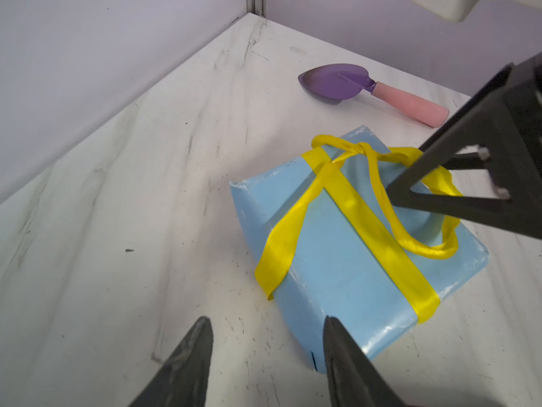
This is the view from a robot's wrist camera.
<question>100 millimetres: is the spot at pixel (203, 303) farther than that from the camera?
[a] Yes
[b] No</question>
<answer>a</answer>
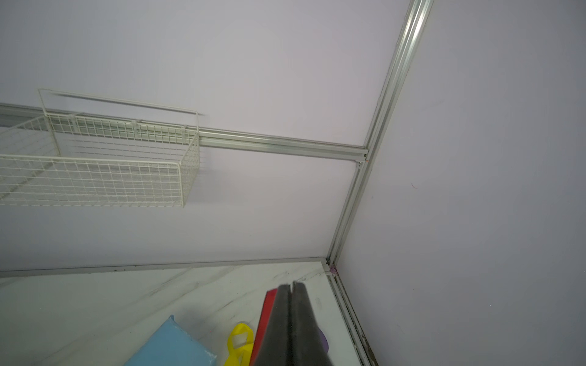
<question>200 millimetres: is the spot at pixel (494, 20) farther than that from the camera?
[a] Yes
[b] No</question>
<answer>a</answer>
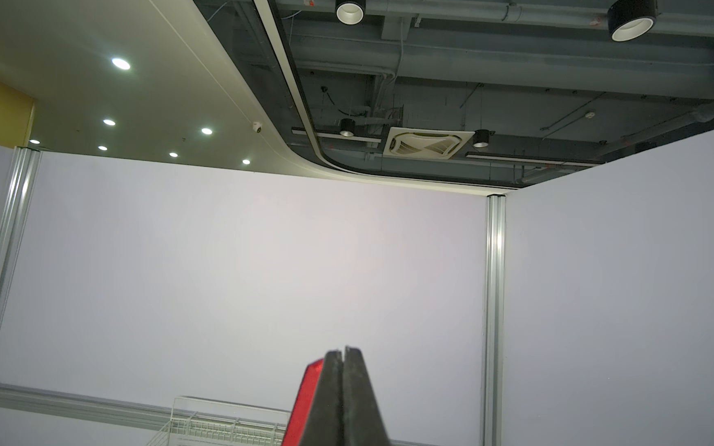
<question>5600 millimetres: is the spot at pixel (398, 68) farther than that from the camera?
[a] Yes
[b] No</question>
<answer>b</answer>
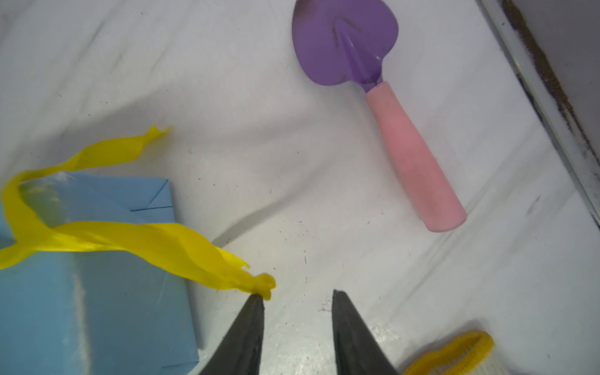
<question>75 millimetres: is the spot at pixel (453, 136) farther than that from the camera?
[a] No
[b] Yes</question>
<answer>b</answer>
